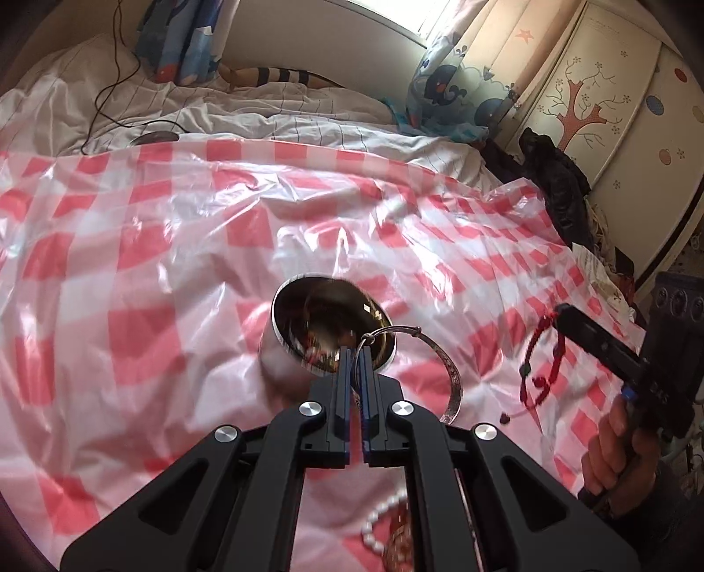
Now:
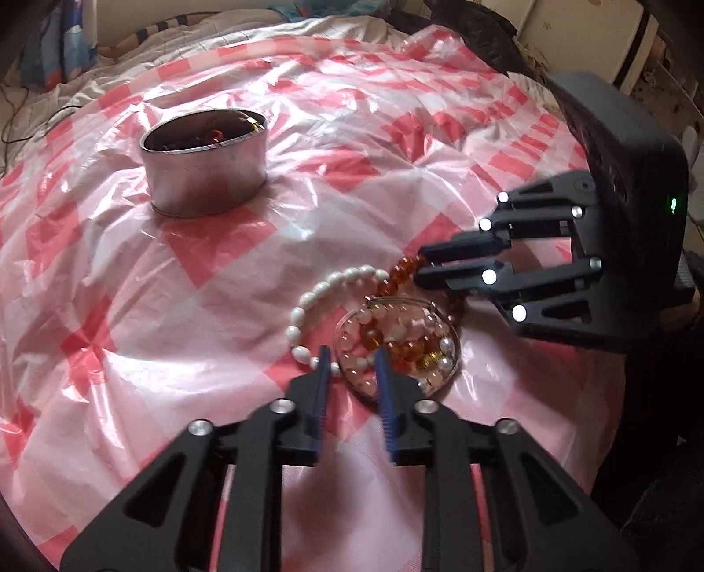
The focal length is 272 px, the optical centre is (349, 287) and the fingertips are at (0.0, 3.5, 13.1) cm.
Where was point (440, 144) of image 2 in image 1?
[506, 362]
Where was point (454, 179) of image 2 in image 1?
[508, 405]
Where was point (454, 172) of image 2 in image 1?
[509, 397]
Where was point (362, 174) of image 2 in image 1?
[445, 394]
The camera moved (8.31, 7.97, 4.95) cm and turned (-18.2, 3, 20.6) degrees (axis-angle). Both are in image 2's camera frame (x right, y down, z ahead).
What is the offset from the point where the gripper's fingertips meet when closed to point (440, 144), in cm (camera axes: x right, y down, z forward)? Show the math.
Match in image 1: (506, 362)
Lens distortion: too large to triangulate
Estimated depth ≈ 24.3 cm
Right of the camera ≈ 9.4 cm
Down from the camera ≈ -14.7 cm
Offset = (right, down, depth) - fingertips = (9.4, -14.7, 24.3) - (0.0, 3.5, 13.1) = (9.4, -18.2, 11.2) cm
Is that point where the fingertips would close? no
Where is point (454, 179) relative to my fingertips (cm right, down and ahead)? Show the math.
Match in image 1: (508, 405)
Lens distortion: too large to triangulate
Estimated depth ≈ 21.7 cm
Right of the camera ≈ 9.4 cm
Down from the camera ≈ -9.7 cm
Offset = (right, down, depth) - fingertips = (9.4, -9.7, 21.7) - (0.0, 3.5, 13.1) = (9.4, -13.2, 8.6) cm
Is that point where the fingertips would close? no
